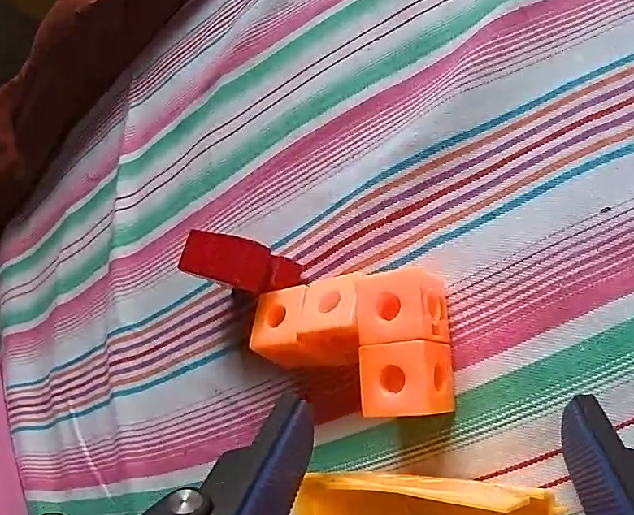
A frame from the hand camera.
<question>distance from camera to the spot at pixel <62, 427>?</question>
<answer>Estimated at 25.5 cm.</answer>
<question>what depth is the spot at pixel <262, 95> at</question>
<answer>That's 22.8 cm.</answer>
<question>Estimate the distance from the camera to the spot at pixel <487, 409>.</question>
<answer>Depth: 12.7 cm.</answer>
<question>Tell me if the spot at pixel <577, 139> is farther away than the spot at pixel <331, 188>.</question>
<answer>no</answer>
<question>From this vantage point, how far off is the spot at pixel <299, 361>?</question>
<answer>16.0 cm, roughly.</answer>
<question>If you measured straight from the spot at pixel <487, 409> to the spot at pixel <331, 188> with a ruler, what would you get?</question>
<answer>That's roughly 9.8 cm.</answer>
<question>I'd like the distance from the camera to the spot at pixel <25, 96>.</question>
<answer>Approximately 33.4 cm.</answer>
